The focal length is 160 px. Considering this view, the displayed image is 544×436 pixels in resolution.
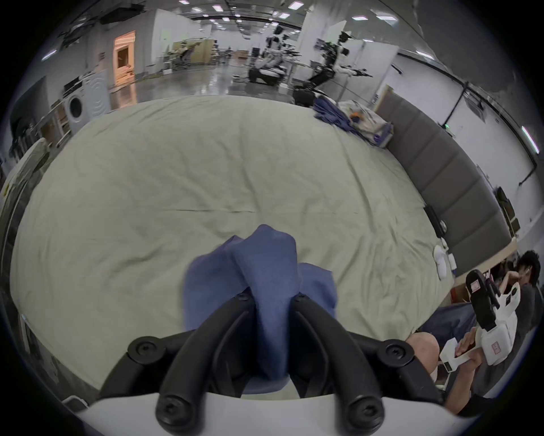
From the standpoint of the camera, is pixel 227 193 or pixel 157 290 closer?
pixel 157 290

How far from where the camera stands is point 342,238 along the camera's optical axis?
0.323 m

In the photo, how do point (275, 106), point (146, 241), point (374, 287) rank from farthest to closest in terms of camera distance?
point (275, 106) → point (374, 287) → point (146, 241)

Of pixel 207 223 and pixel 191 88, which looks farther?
pixel 191 88

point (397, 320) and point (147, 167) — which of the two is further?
point (147, 167)

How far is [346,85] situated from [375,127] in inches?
110.19

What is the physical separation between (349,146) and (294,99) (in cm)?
209.6

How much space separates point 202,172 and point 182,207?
0.104 meters

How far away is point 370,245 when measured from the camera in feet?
1.086

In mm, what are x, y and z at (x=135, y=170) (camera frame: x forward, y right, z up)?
(298, -344, 121)

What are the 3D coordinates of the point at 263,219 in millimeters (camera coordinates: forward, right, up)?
(304, -16, -2)

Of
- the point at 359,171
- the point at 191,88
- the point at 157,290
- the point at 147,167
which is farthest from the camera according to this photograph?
the point at 191,88

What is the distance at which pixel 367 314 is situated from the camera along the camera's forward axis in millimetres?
240

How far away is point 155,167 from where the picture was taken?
0.317 m

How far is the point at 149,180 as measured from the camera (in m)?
0.292

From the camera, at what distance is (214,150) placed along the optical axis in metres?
0.391

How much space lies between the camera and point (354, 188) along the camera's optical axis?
436mm

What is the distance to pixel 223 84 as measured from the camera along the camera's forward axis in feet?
8.293

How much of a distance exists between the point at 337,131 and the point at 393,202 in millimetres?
442

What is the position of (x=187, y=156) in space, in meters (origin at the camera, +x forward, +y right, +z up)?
(0.357, -0.216, 0.159)

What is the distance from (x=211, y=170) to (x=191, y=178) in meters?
0.053

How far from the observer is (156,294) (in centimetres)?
18.5

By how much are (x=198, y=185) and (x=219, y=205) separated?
74 millimetres
